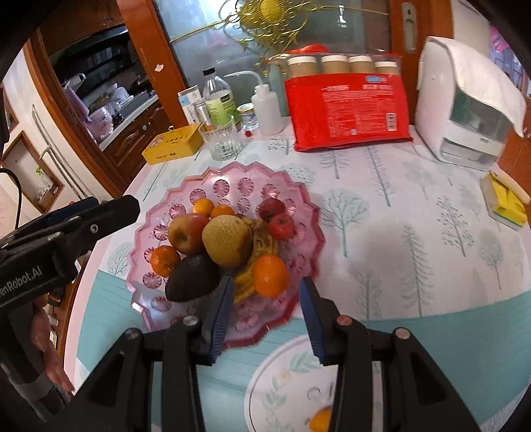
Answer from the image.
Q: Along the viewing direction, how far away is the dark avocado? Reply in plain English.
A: The dark avocado sits about 23.4 centimetres away.
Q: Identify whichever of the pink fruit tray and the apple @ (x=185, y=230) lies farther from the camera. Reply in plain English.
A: The pink fruit tray, by depth.
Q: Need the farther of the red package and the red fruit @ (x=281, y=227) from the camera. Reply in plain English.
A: The red package is deeper.
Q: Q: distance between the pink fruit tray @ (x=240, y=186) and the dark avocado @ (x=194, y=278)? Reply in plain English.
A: Around 16.3 centimetres, point to point.
